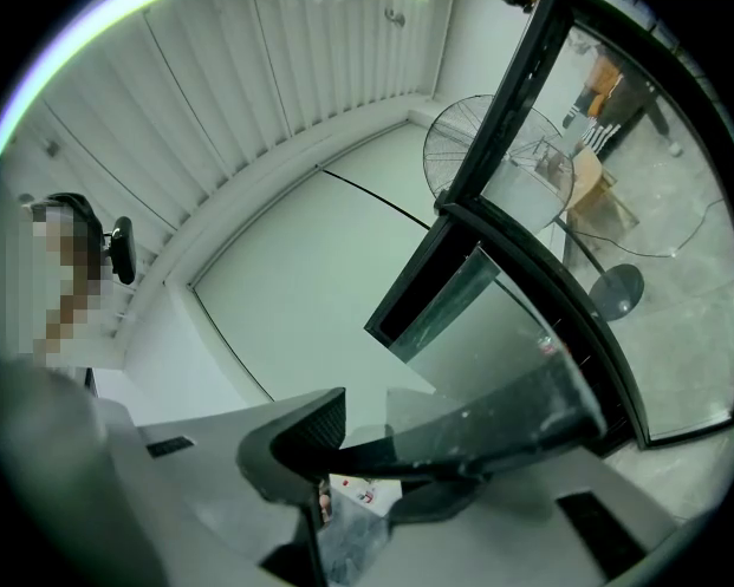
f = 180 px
Input: Along the viewing direction, how far away is the spot at (x=327, y=291)?
Output: Looks like 3.9 ft.
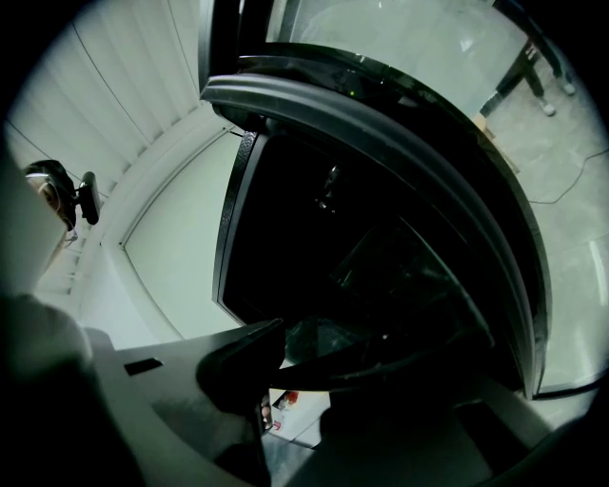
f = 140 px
Input: Along the viewing direction, how far away is the spot at (x=199, y=196)?
Output: Looks like 3.4 ft.
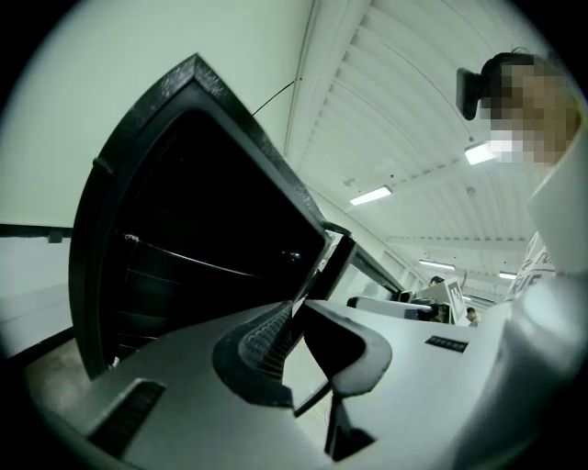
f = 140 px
Input: Along the viewing direction, how far away is the spot at (x=340, y=140)?
Output: Looks like 6.6 ft.
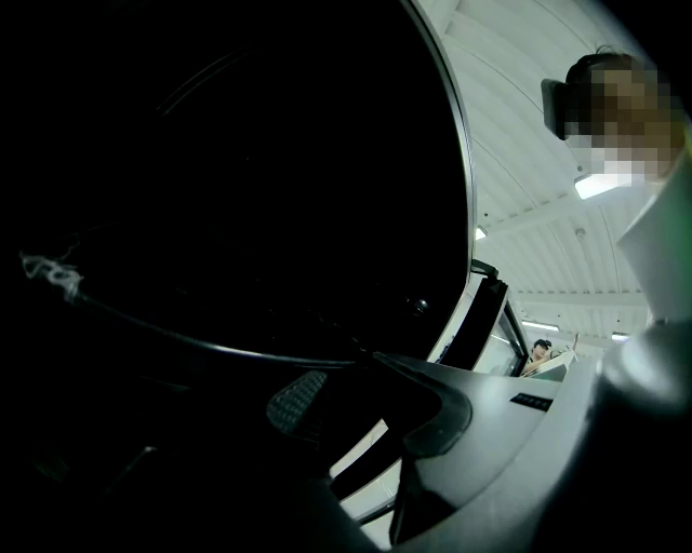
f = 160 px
Input: Along the viewing direction, how far away is the spot at (x=465, y=237)?
Output: Looks like 0.4 ft.
